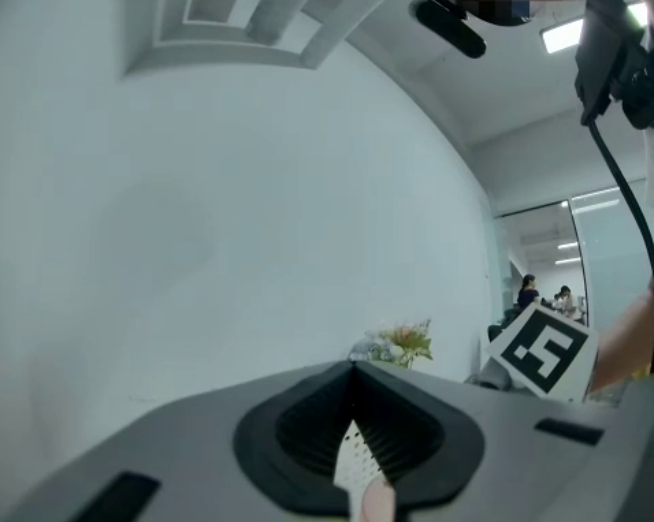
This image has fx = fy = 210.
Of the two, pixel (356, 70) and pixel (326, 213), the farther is pixel (356, 70).
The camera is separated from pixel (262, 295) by 43 cm.
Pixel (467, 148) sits 185 cm from the camera.
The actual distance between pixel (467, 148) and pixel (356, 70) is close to 183 cm.
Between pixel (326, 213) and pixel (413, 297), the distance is 46 cm.
